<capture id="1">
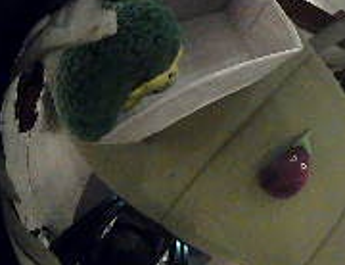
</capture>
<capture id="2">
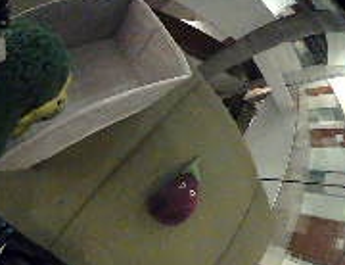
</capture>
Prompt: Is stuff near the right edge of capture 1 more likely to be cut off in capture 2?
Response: no

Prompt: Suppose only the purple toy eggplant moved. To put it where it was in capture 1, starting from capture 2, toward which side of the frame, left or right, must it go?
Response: right

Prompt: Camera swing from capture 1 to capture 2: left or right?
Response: right

